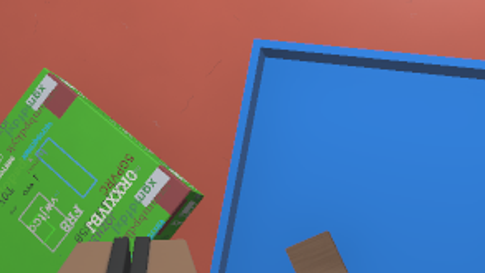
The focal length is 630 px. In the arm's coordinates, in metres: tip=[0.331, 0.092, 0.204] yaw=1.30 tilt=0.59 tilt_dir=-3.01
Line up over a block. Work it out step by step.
Block: pixel (316, 260)
Where the gripper would land: (304, 265)
Offset right in the picture ~ 0.008 m
Offset up in the picture ~ 0.002 m
Picture right, in the arm's axes = (cos(yaw), sin(yaw)) = (cos(1.30), sin(1.30)) = (0.267, 0.964)
Picture up, in the arm's axes = (-sin(yaw), cos(yaw)) = (-0.964, 0.267)
Move = offset right * picture right + offset up * picture up = 0.008 * (0.267, 0.964) + 0.002 * (-0.964, 0.267) = (0.000, 0.008) m
New position = tip + move = (0.331, 0.092) + (0.000, 0.008) = (0.331, 0.100) m
Length of the move = sqrt(0.000**2 + 0.008**2) = 0.008 m
Lined up before the move (within 0.02 m)? 0.008 < 0.02, so yes
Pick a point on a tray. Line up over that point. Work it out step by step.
Tray: pixel (419, 253)
Where the gripper would land: (304, 265)
Offset right in the picture ~ 0.067 m
Offset up in the picture ~ 0.004 m
Picture right, in the arm's axes = (cos(yaw), sin(yaw)) = (cos(1.30), sin(1.30)) = (0.267, 0.964)
Picture up, in the arm's axes = (-sin(yaw), cos(yaw)) = (-0.964, 0.267)
Move = offset right * picture right + offset up * picture up = 0.067 * (0.267, 0.964) + 0.004 * (-0.964, 0.267) = (0.014, 0.066) m
New position = tip + move = (0.331, 0.092) + (0.014, 0.066) = (0.345, 0.158) m
Length of the move = sqrt(0.014**2 + 0.066**2) = 0.067 m
Lined up before the move (within 0.02 m)? 0.067 >= 0.02, so no
